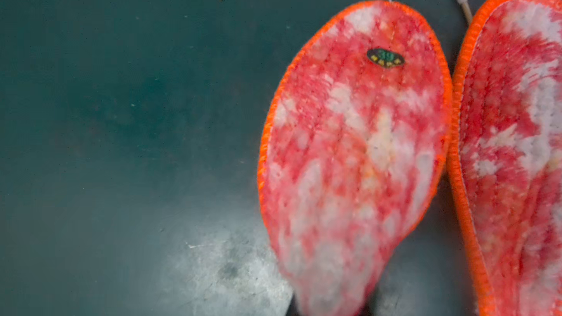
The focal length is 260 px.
**What's the labelled insole @ x=355, y=138's width?**
5.8 cm

**Determine the length of the labelled insole @ x=355, y=138.**
10.5 cm

